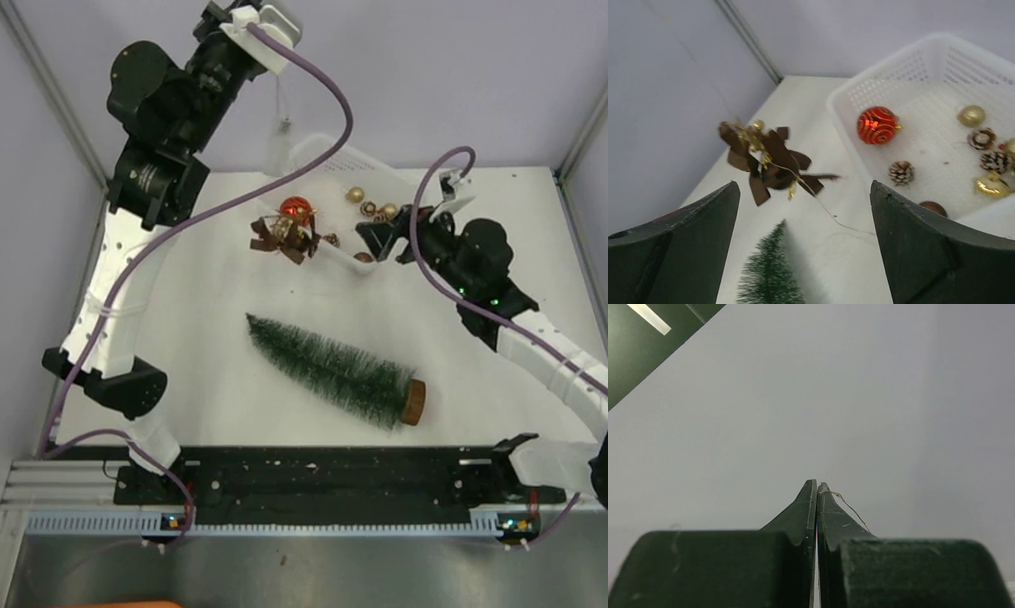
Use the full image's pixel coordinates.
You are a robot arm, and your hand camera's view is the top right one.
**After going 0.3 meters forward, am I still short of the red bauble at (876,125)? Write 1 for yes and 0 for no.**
0

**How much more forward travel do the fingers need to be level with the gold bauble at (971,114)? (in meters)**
0.237 meters

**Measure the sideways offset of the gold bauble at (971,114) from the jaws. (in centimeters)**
right by 27.5 centimeters

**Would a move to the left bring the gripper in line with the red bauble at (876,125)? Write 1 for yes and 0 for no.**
0

